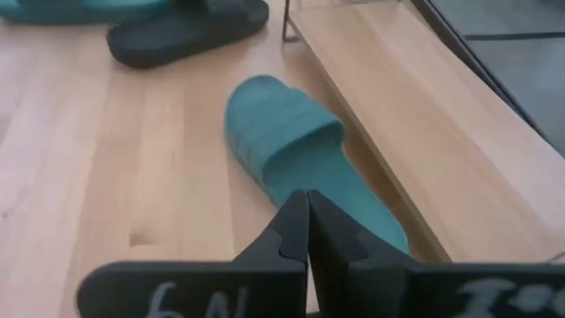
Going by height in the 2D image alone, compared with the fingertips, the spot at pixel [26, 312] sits lower.
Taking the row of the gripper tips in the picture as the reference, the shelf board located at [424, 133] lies above it.
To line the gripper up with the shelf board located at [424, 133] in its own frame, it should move 5.7 inches right and 1.2 inches down.
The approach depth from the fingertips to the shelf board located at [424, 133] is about 8.2 inches.
